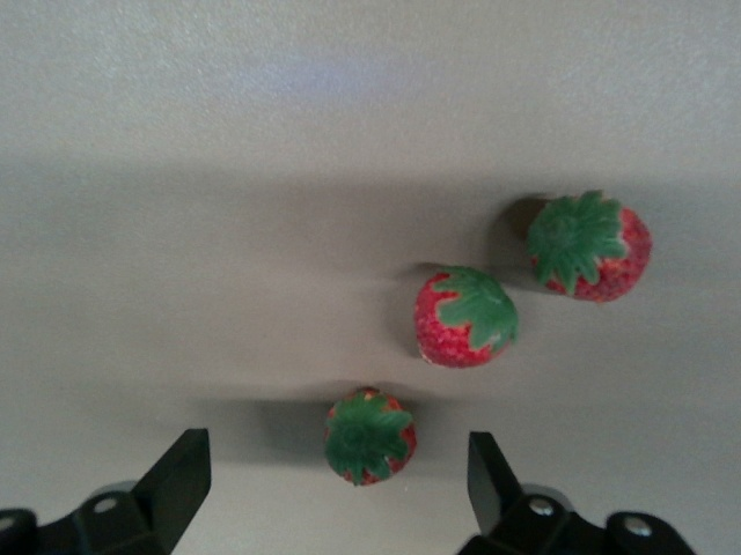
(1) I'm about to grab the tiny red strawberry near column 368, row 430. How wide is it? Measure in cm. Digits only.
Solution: 3.0
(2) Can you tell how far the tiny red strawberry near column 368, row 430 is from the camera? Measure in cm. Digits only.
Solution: 14.3
